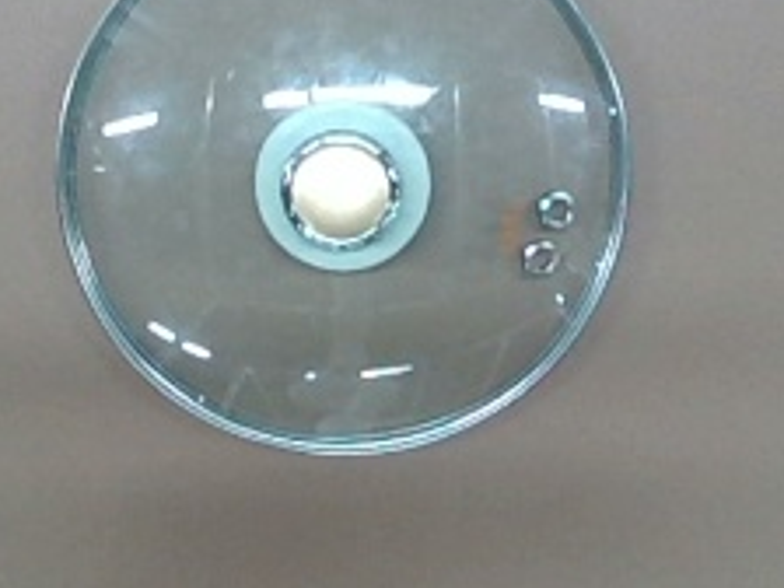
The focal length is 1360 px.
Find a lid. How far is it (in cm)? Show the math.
Pixel: (344, 124)
Endpoints: (61, 171), (628, 171)
Size in pixels = 628 - 61 = 567 px
True size ~ 23.7 cm
Distance from the camera = focal length * true size / size in pixels = 1360 * 23.7 / 567 = 56.8 cm
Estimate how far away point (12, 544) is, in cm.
59.5
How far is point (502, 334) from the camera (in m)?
0.574
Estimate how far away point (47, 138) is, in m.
0.573
